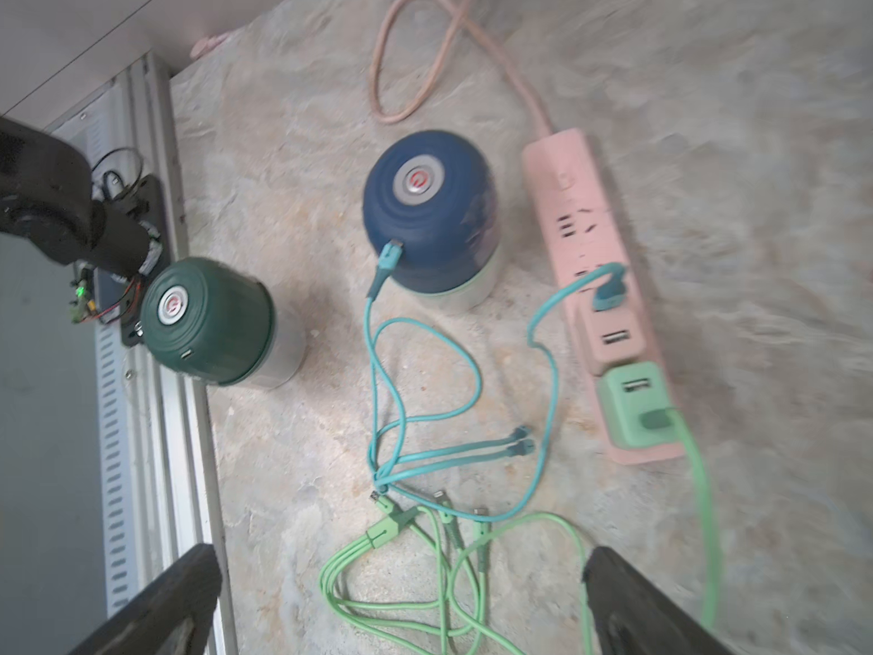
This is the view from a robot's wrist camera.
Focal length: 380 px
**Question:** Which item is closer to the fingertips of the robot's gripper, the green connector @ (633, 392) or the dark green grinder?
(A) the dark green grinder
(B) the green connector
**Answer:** B

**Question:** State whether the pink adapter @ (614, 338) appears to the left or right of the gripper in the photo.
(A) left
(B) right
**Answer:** B

